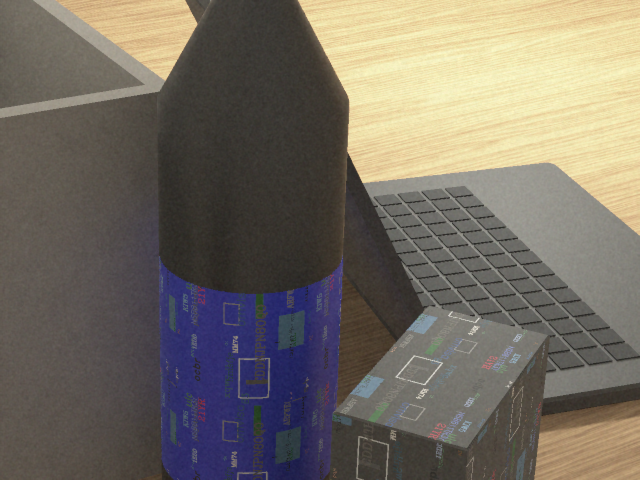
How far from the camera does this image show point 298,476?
773 millimetres

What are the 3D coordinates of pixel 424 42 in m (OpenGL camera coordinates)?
(0.100, 0.190, -1.524)

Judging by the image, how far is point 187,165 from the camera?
0.70m

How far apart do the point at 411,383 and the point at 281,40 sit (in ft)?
0.52

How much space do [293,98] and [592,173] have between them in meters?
0.60

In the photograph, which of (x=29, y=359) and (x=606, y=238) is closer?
(x=29, y=359)

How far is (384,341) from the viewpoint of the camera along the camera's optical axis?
1.00 m

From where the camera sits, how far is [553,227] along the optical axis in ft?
3.71

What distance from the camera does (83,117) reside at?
749mm

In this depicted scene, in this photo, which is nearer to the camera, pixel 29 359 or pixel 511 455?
pixel 511 455

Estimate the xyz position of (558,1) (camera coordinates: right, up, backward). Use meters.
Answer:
(0.249, 0.249, -1.657)

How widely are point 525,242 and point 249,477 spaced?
40.2 cm

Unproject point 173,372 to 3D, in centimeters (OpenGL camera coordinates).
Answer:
(-7.0, -6.3, -75.8)

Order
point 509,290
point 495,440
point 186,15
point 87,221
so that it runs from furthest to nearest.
point 186,15 > point 509,290 > point 87,221 > point 495,440

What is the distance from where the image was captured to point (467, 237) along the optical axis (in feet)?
3.63

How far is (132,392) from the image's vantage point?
2.717ft

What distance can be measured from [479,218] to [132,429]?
1.270 ft

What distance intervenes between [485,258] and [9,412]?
0.40 metres

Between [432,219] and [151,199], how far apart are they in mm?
383

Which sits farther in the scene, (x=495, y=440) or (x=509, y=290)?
(x=509, y=290)

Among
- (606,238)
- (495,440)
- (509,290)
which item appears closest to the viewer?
(495,440)

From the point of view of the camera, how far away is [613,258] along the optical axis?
3.569 feet

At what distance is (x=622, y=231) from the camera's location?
1.13 m
